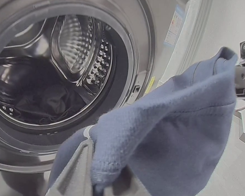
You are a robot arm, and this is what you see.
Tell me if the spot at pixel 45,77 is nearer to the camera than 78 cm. yes
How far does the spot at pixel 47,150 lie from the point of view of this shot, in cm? 29.5
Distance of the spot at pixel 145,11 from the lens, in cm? 25.9
